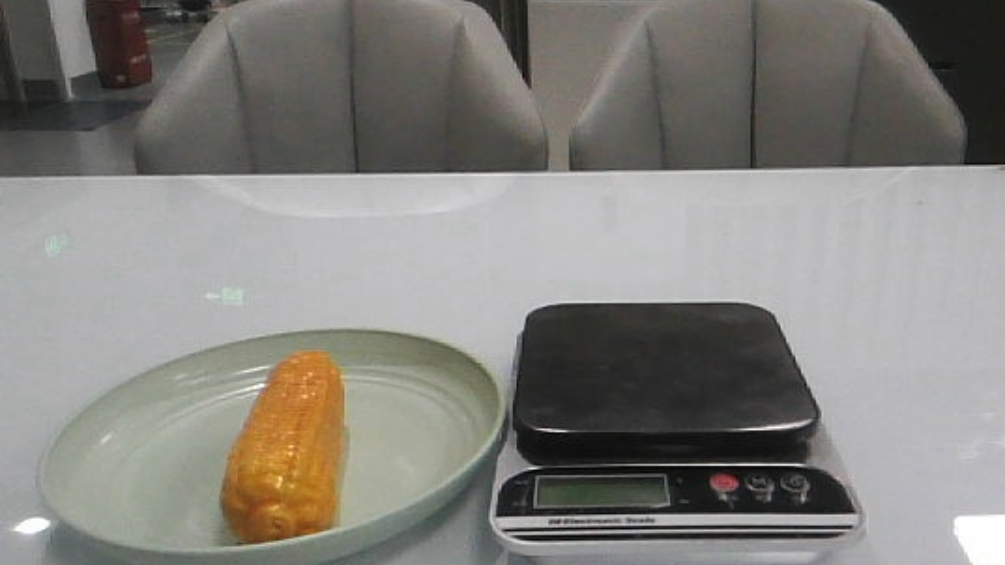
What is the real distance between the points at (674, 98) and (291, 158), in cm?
50.0
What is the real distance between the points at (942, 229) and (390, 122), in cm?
72.6
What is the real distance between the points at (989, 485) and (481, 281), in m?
0.39
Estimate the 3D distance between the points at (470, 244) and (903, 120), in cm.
63.0
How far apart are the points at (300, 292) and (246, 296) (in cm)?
3.7
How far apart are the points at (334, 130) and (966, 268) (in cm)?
83.1
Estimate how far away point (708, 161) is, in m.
1.20
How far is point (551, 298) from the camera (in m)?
0.65
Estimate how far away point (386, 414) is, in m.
0.47
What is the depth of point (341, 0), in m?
1.23
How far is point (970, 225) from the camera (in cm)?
78.8
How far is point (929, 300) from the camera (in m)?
0.63
